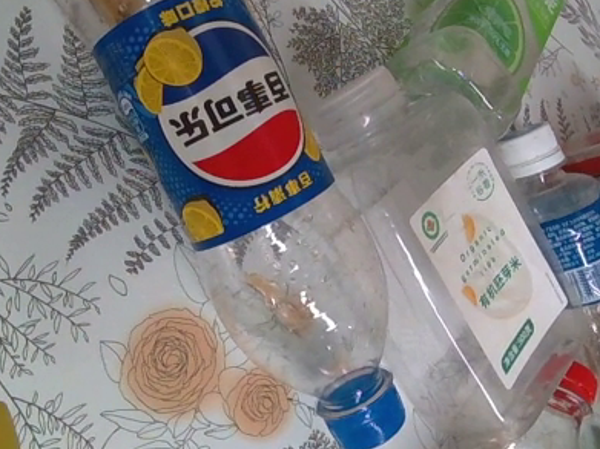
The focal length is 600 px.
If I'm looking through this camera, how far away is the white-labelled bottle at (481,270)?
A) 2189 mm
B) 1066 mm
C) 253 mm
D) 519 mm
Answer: C
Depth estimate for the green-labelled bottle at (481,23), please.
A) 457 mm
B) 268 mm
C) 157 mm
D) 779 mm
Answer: B
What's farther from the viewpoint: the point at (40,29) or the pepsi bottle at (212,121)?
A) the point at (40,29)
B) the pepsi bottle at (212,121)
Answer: A
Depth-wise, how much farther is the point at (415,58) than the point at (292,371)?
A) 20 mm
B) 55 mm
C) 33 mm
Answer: B
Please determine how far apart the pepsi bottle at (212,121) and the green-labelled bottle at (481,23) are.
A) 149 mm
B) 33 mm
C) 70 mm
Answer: A
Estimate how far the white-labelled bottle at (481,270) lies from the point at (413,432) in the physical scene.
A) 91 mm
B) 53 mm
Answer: A
